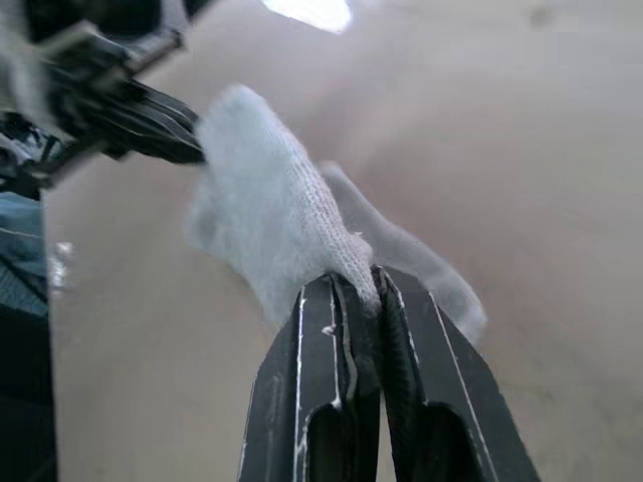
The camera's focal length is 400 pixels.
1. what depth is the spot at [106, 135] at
It's roughly 21.8cm from the lens.
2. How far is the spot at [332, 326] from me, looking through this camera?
6.9cm.
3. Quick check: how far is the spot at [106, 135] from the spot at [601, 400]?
~25.9cm
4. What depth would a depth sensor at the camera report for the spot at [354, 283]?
The camera is 8.3cm from the spot at [354, 283].
